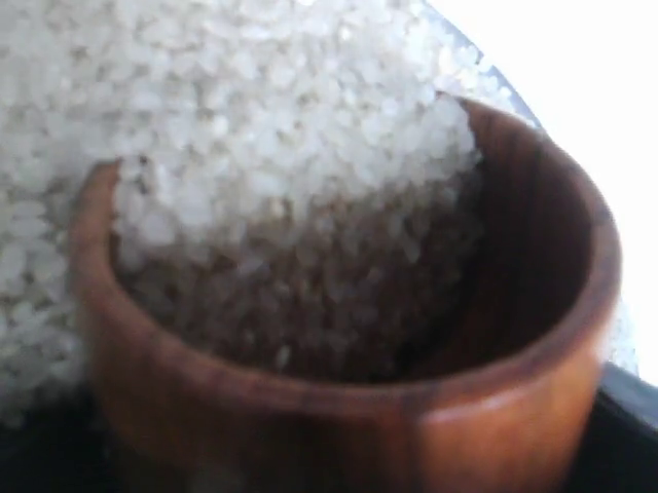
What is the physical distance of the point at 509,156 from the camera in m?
0.10

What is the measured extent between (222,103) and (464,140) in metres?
0.05

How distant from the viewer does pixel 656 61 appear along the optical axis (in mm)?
169

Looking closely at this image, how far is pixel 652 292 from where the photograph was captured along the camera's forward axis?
16.8 centimetres

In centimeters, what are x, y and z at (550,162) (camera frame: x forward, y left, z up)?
(8.8, -3.9, 1.1)

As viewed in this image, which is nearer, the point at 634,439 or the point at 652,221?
the point at 634,439

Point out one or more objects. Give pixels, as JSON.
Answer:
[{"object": "wooden cup", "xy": [411, 421]}, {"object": "rice", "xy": [257, 143]}]

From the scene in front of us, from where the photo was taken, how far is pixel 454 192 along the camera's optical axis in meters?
0.10

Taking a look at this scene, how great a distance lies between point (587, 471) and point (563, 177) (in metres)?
0.05

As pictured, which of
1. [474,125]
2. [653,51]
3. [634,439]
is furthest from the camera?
[653,51]

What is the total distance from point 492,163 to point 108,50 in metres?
0.07

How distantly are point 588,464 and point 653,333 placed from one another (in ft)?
0.36

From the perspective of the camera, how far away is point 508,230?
9.9 centimetres

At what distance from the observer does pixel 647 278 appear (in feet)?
0.55

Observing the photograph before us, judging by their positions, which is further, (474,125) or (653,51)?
(653,51)

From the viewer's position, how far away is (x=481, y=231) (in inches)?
4.09

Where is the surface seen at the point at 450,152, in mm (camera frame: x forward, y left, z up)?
(100, -24, 14)

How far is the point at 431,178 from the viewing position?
9.8 cm
